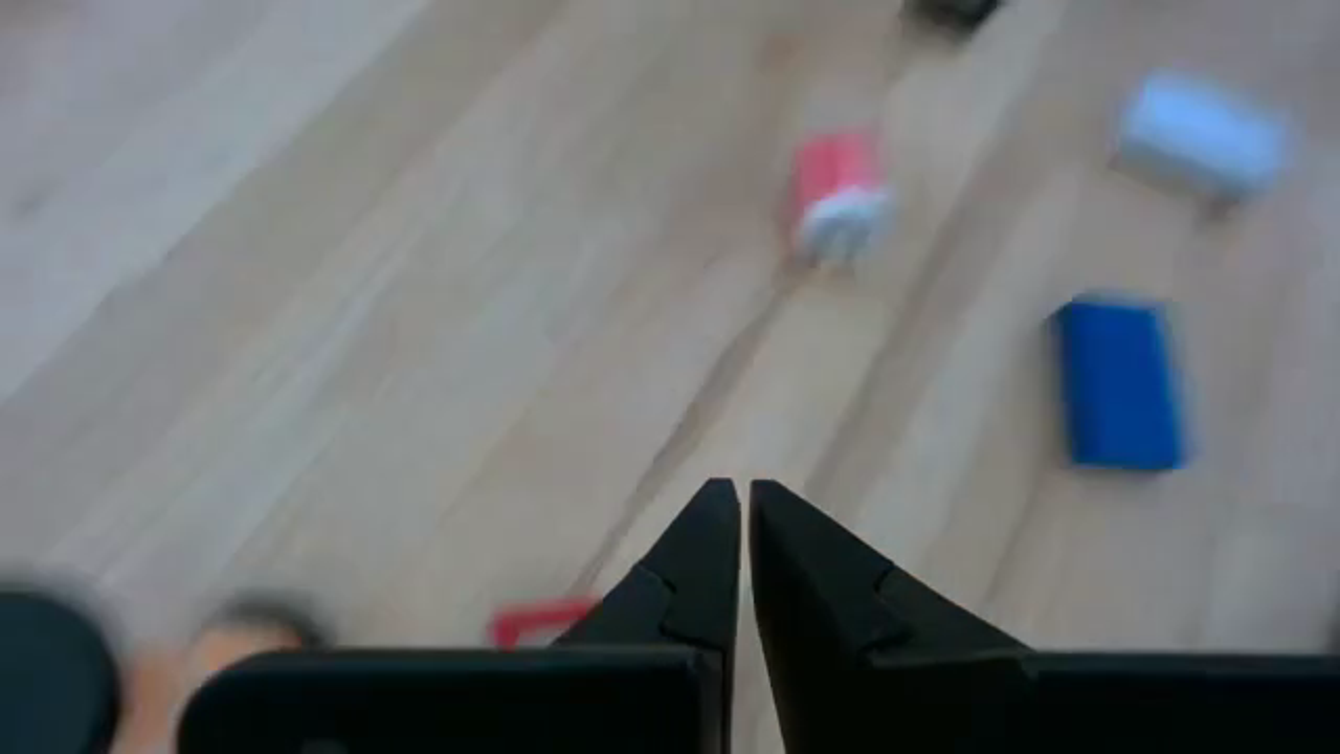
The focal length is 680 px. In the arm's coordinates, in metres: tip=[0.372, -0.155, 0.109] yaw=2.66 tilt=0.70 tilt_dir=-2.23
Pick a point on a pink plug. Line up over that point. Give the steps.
Pink plug: pixel (840, 197)
Where the gripper would land: (655, 561)
Gap right in the image ≈ 0.061 m
Gap up in the image ≈ 0.122 m
Image right, in the arm's axes = (cos(yaw), sin(yaw)) = (cos(2.66), sin(2.66)) = (-0.886, 0.463)
Image up, in the arm's axes = (-sin(yaw), cos(yaw)) = (-0.463, -0.886)
Move = gap right × image right + gap up × image up = 0.061 × (-0.886, 0.463) + 0.122 × (-0.463, -0.886) = (-0.111, -0.080) m
New position = tip + move = (0.372, -0.155) + (-0.111, -0.080) = (0.261, -0.235) m
Length of the move = √((-0.111)² + (-0.080)²) = 0.137 m
Lined up already (within 0.02 m)? 0.137 ≥ 0.02, so no
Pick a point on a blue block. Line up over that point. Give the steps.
Blue block: pixel (1117, 378)
Where the gripper would land: (655, 561)
Gap right in the image ≈ 0.165 m
Gap up in the image ≈ 0.064 m
Image right, in the arm's axes = (cos(yaw), sin(yaw)) = (cos(2.66), sin(2.66)) = (-0.886, 0.463)
Image up, in the arm's axes = (-sin(yaw), cos(yaw)) = (-0.463, -0.886)
Move = gap right × image right + gap up × image up = 0.165 × (-0.886, 0.463) + 0.064 × (-0.463, -0.886) = (-0.176, 0.020) m
New position = tip + move = (0.372, -0.155) + (-0.176, 0.020) = (0.196, -0.135) m
Length of the move = √((-0.176)² + 0.020²) = 0.177 m
Lined up already (within 0.02 m)? 0.177 ≥ 0.02, so no
